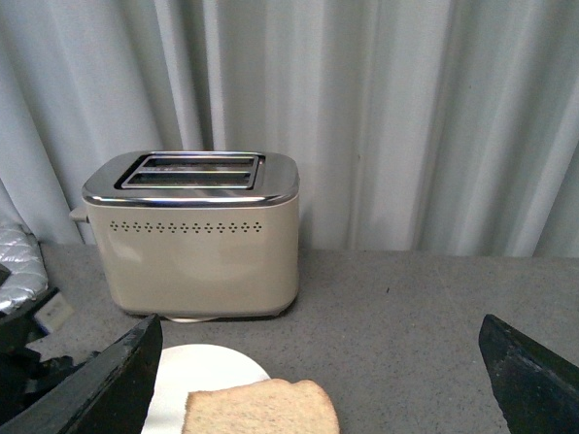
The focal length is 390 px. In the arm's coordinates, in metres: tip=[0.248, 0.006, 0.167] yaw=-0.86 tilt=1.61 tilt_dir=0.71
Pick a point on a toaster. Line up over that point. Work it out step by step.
Toaster: pixel (198, 238)
Going straight down, the gripper lands: below the picture
Offset right in the picture ≈ -0.106 m
Offset up in the picture ≈ 0.309 m
Picture right, in the arm's axes = (cos(yaw), sin(yaw)) = (cos(-0.86), sin(-0.86)) = (0.652, -0.758)
Picture up, in the arm's axes = (-sin(yaw), cos(yaw)) = (0.758, 0.652)
Move = offset right * picture right + offset up * picture up = -0.106 * (0.652, -0.758) + 0.309 * (0.758, 0.652) = (0.165, 0.282) m
Goal = tip + move = (0.248, 0.006) + (0.165, 0.282) = (0.413, 0.288) m
Length of the move = sqrt(0.165^2 + 0.282^2) = 0.327 m
Lined up to begin with (within 0.02 m)? 0.327 >= 0.02, so no
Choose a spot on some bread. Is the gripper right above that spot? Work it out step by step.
Bread: pixel (261, 422)
Going straight down, the gripper lands: below the picture
Offset right in the picture ≈ -0.033 m
Offset up in the picture ≈ 0.158 m
Picture right, in the arm's axes = (cos(yaw), sin(yaw)) = (cos(-0.86), sin(-0.86)) = (0.652, -0.758)
Picture up, in the arm's axes = (-sin(yaw), cos(yaw)) = (0.758, 0.652)
Move = offset right * picture right + offset up * picture up = -0.033 * (0.652, -0.758) + 0.158 * (0.758, 0.652) = (0.098, 0.128) m
Goal = tip + move = (0.248, 0.006) + (0.098, 0.128) = (0.346, 0.134) m
Length of the move = sqrt(0.098^2 + 0.128^2) = 0.161 m
Lined up (within 0.02 m)? 0.161 >= 0.02, so no
